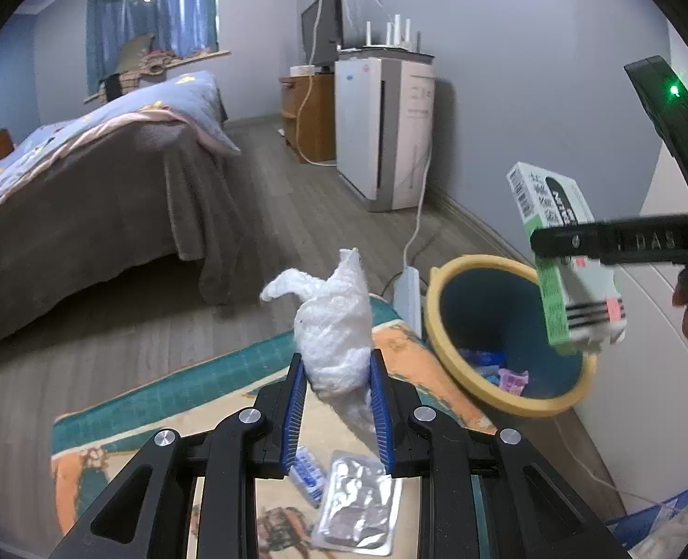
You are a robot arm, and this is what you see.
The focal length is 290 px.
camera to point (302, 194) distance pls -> It's about 116.0 cm away.
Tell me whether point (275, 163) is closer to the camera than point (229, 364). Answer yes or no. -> no
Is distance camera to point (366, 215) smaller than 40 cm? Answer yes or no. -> no
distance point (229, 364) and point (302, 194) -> About 98.1 cm, straight-line.
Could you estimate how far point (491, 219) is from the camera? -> About 82.7 cm from the camera.
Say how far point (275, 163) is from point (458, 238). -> Close to 109.2 cm.
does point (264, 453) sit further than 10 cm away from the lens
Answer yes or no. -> no
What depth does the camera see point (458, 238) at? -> About 92.6 cm from the camera.
